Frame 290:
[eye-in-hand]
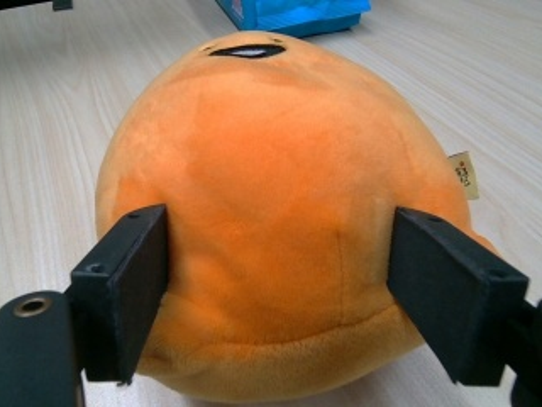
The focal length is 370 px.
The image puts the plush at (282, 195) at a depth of 0.082 m.
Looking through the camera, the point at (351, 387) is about 0.145 m away.
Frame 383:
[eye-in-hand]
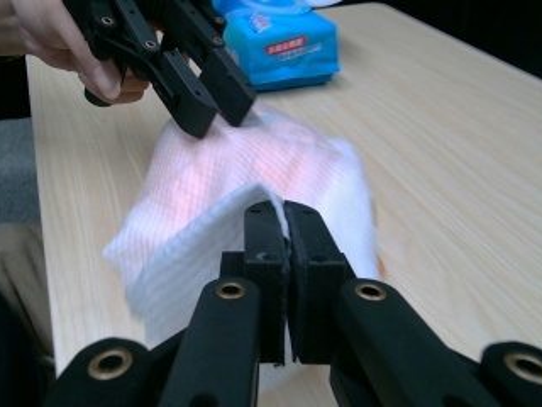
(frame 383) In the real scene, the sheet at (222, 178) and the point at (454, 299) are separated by 0.178 m, point to point.
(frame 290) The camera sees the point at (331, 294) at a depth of 0.085 m.
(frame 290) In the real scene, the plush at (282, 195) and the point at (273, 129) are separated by 0.015 m, point to point.
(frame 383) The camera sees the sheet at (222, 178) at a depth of 0.186 m.
